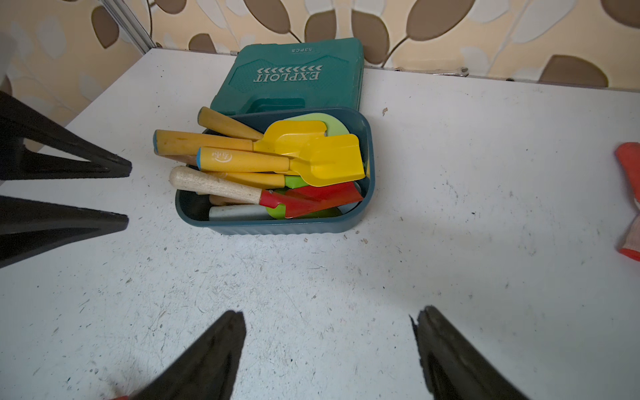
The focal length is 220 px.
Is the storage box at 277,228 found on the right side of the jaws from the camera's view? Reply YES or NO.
NO
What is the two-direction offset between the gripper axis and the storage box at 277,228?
left 2.3 in, then down 2.6 in
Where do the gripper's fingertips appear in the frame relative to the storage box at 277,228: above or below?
below
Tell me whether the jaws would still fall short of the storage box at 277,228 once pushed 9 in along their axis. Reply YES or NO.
NO
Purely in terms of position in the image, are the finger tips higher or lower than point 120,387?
higher
